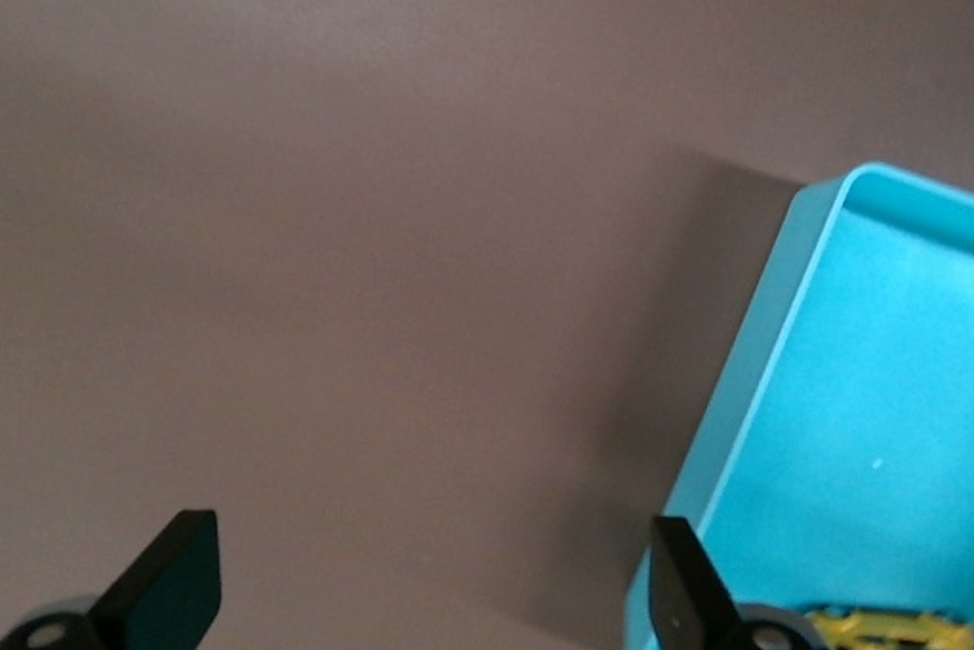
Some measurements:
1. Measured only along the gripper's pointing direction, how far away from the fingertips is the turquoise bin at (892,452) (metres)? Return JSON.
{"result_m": 0.282}
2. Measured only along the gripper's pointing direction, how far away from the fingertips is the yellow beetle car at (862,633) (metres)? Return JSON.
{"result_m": 0.271}
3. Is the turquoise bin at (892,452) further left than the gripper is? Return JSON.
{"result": false}
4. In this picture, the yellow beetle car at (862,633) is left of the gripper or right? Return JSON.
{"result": "right"}
